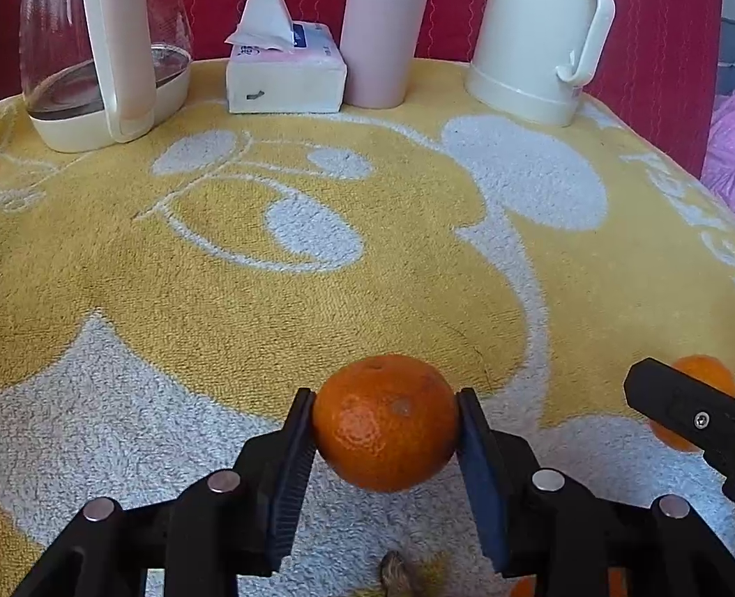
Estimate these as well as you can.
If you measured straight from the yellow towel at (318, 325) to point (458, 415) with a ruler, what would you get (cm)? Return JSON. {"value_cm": 8.4}
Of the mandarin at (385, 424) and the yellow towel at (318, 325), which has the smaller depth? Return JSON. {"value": "mandarin"}
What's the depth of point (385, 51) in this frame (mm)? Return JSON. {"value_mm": 307}
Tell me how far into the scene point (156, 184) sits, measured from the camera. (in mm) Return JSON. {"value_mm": 225}
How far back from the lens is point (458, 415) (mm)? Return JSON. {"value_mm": 111}
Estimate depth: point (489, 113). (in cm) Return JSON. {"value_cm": 36.2}
